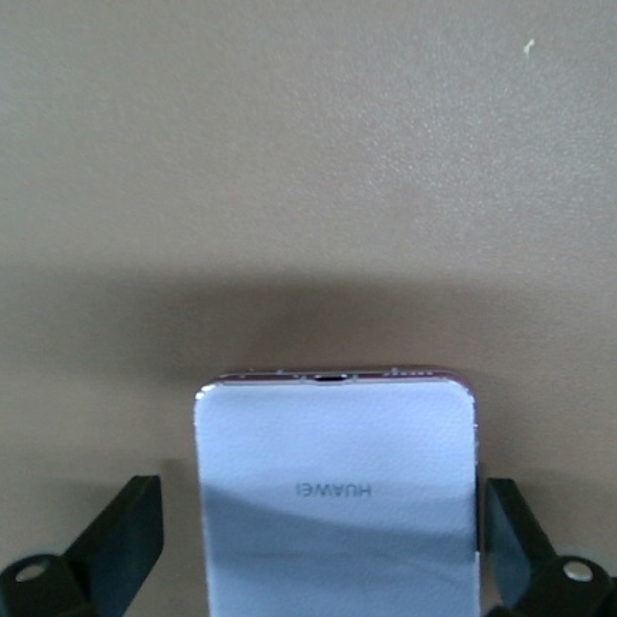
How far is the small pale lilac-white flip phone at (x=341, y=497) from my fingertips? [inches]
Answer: 1.0 inches.
